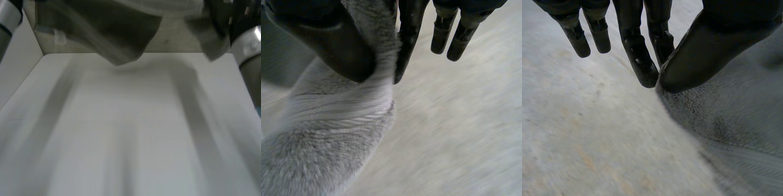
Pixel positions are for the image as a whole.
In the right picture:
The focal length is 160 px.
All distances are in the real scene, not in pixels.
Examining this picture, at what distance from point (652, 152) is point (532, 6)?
90.7 cm

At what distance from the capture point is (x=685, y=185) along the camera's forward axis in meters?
0.511

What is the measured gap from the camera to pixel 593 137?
0.561 meters

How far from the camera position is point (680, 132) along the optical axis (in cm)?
58.3

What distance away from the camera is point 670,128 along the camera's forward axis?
589 mm

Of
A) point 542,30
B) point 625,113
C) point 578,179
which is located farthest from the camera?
point 542,30

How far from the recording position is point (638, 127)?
0.584 m

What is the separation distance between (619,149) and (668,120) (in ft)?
0.653

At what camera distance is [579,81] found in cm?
64.9

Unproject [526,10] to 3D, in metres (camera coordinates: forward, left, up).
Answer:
(0.793, 0.614, 0.425)

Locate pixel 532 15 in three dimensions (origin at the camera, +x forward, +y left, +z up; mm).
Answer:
(782, 574, 394)

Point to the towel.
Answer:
[735,123]

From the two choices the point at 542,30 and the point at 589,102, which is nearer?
the point at 589,102

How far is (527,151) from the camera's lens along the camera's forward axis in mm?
530

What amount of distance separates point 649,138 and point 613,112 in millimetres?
167

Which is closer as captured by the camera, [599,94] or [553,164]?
[553,164]

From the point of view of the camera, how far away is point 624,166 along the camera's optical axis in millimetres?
527

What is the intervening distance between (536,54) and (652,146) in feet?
2.034
